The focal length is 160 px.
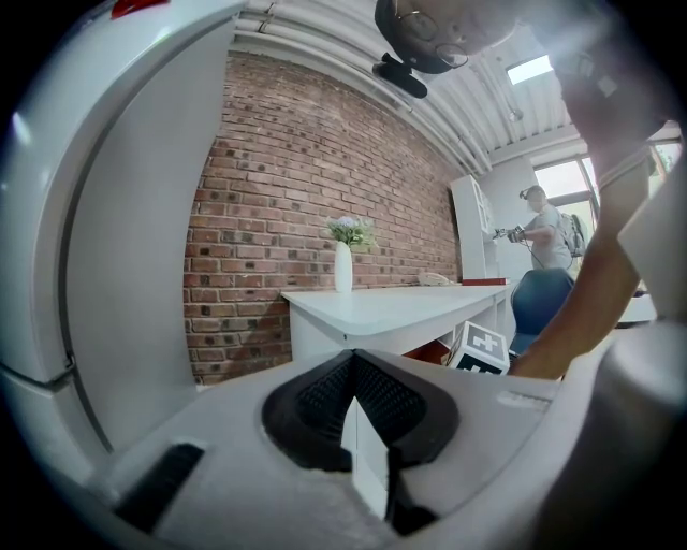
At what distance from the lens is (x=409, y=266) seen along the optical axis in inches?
44.37

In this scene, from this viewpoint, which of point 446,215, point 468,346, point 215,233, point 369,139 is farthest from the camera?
point 446,215

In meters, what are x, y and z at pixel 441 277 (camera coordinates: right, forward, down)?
(0.600, 0.935, 0.023)

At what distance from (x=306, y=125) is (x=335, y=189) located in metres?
0.47

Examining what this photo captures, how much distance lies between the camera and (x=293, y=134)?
71.8 cm

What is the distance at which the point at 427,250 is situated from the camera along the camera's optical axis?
1.27 meters

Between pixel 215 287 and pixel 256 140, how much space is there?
73.4 cm

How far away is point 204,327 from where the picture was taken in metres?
0.50

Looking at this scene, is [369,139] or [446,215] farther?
[446,215]

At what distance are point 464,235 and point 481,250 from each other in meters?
0.24

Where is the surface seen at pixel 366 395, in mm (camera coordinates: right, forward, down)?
(13, 89, 78)

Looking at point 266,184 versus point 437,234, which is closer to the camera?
point 266,184

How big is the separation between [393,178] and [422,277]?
30.23 inches

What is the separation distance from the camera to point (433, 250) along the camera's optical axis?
131.6cm

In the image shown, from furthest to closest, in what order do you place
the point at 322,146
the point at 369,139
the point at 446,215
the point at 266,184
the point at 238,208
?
the point at 446,215 > the point at 369,139 > the point at 322,146 > the point at 266,184 > the point at 238,208

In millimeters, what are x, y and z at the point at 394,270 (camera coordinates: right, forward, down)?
(317, 1041, -26)

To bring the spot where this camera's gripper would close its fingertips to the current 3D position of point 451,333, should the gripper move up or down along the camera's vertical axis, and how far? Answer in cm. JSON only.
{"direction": "down", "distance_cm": 10.6}

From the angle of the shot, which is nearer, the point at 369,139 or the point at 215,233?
the point at 215,233

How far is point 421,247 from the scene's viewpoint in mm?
1222

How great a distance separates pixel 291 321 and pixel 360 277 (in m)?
0.45

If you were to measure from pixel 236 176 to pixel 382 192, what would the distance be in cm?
87.3

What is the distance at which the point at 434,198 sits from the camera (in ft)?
4.65

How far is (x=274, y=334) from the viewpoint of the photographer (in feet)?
2.12

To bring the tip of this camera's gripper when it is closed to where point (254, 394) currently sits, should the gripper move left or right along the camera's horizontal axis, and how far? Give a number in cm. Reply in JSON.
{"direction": "left", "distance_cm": 4.8}

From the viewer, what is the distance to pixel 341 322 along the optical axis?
0.584 ft

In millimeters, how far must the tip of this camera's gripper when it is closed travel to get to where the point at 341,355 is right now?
15

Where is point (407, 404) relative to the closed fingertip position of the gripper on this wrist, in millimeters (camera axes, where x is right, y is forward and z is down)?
(20, -50, 7)
